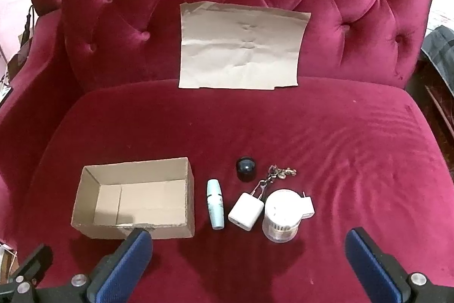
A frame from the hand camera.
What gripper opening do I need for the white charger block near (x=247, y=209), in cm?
Roughly 4 cm.
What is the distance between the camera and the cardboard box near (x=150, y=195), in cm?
Roughly 40 cm.
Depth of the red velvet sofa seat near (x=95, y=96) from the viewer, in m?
Roughly 0.57 m.
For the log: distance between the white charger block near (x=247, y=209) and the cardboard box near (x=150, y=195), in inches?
Roughly 7 in.
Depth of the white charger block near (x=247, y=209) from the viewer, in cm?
Roughly 37 cm.
